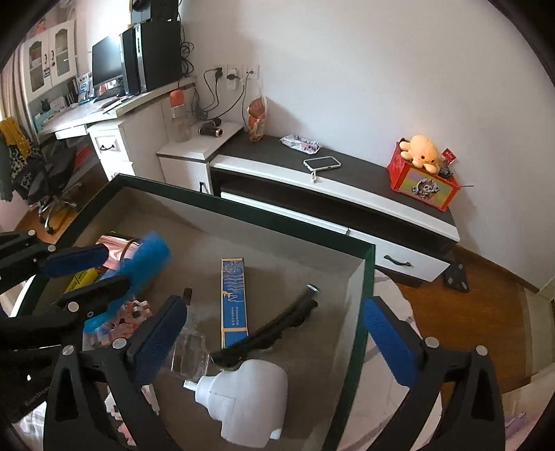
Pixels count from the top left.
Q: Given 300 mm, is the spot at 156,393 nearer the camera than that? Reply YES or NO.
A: YES
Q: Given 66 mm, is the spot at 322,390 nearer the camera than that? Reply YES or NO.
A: NO
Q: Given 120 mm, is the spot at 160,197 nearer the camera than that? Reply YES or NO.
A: NO
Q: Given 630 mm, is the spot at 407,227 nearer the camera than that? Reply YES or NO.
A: NO
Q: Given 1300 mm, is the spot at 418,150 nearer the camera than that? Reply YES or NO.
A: YES
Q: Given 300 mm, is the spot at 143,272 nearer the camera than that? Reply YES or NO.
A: YES
